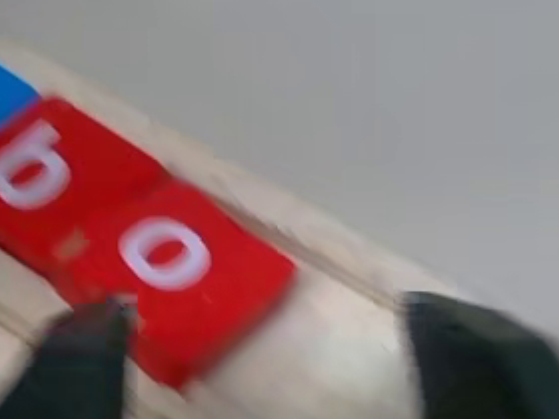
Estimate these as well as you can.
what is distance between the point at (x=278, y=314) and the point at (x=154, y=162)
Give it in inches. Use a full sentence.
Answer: The vector from the point at (x=278, y=314) to the point at (x=154, y=162) has a length of 1.5 in.
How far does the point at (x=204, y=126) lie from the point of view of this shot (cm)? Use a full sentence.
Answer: Along the camera's viewing axis, the point at (x=204, y=126) is 17.0 cm out.
